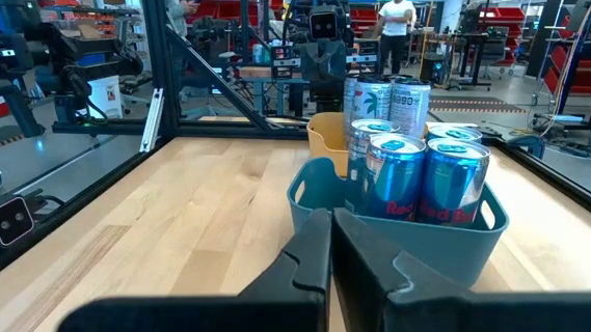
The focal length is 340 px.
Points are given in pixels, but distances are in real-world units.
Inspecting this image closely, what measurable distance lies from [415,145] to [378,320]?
0.251 metres

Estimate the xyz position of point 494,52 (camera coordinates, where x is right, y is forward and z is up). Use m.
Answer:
(2.750, 4.591, 1.569)

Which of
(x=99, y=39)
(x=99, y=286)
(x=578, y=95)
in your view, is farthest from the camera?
(x=578, y=95)

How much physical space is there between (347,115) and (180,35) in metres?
0.422

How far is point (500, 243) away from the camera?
40.0 cm

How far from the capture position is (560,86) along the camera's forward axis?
356.7cm

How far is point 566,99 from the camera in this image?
3.813 meters

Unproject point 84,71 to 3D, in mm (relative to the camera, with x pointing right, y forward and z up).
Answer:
(-490, 785, 221)

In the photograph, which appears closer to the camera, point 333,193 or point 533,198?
point 333,193

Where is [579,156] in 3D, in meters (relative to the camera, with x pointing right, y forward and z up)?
(2.691, 3.131, 0.094)

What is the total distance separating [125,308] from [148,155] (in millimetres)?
706

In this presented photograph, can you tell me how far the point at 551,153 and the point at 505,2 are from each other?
7.917ft

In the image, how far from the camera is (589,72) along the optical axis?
11.840 feet

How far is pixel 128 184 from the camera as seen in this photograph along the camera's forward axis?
0.550m

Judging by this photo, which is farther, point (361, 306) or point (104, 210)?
point (104, 210)

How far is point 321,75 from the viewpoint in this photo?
53.1 centimetres

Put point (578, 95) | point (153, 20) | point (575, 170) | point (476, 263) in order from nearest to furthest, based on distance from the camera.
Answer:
1. point (476, 263)
2. point (153, 20)
3. point (575, 170)
4. point (578, 95)

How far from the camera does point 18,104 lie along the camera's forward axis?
2.160 ft

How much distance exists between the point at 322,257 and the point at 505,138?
2.538ft

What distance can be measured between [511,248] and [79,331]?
456 mm

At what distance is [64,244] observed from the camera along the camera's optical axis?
0.395m

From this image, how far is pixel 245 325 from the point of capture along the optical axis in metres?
0.036

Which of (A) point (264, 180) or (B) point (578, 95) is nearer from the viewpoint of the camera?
(A) point (264, 180)
